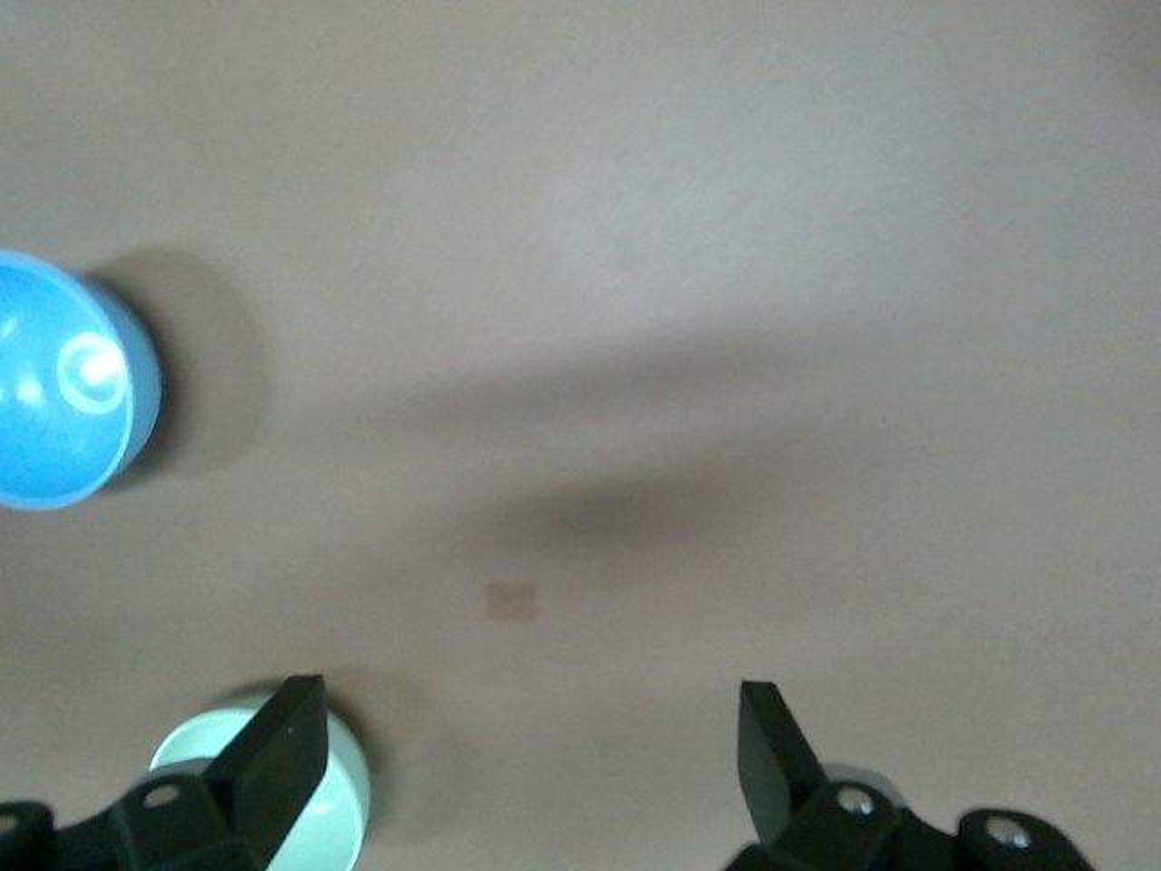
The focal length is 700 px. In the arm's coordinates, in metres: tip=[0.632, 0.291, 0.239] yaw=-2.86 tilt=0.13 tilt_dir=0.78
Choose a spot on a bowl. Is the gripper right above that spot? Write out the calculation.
Bowl: at (78, 358)
Where the gripper would land: (611, 466)
Offset right in the image: about -0.307 m
Offset up in the image: about 0.065 m
Image right, in the arm's axes = (cos(yaw), sin(yaw)) = (cos(-2.86), sin(-2.86)) = (-0.961, -0.278)
Image up, in the arm's axes = (-sin(yaw), cos(yaw)) = (0.278, -0.961)
Move = offset right * image right + offset up * image up = -0.307 * (-0.961, -0.278) + 0.065 * (0.278, -0.961) = (0.313, 0.023) m
New position = tip + move = (0.632, 0.291) + (0.313, 0.023) = (0.945, 0.314) m
Length of the move = sqrt(0.313^2 + 0.023^2) = 0.314 m
Lined up (within 0.02 m)? 0.314 >= 0.02, so no
